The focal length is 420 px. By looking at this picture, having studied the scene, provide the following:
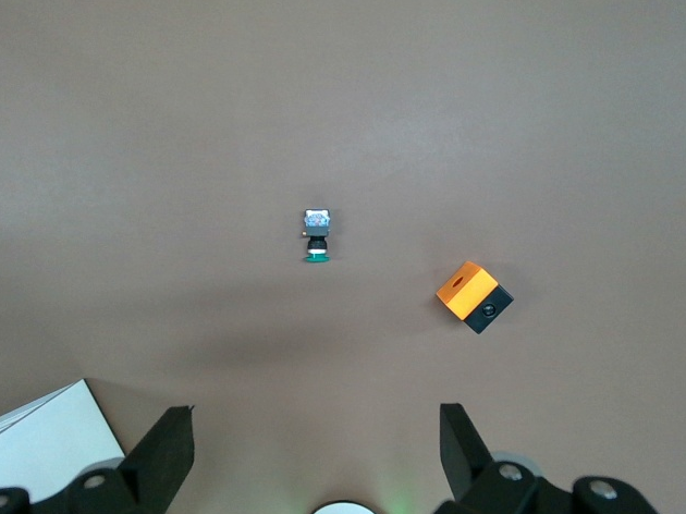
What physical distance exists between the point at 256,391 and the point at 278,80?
487mm

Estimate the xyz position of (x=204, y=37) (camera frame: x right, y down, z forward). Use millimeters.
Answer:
(-202, -320, 611)

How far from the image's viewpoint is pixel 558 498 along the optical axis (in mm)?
101

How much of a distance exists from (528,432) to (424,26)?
0.657 meters

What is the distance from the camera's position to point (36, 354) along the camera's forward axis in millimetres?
684

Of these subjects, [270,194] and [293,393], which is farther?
[293,393]

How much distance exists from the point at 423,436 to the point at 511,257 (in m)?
0.326

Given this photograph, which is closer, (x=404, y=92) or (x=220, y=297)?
(x=404, y=92)

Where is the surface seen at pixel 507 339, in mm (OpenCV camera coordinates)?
(263, 131, 668)

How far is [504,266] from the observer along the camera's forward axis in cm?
65.1

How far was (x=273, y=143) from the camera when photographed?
2.072ft

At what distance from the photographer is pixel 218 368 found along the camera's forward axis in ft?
2.240

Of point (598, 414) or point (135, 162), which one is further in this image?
point (598, 414)

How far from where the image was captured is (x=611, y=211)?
635 millimetres

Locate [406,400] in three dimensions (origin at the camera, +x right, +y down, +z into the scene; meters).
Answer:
(0.104, 0.234, 0.686)

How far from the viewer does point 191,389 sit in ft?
2.259

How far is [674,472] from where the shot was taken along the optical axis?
2.280 ft

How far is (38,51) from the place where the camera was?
618mm

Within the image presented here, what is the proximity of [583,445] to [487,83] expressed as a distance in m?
0.604

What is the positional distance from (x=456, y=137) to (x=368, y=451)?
0.524 m

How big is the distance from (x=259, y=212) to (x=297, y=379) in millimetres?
275
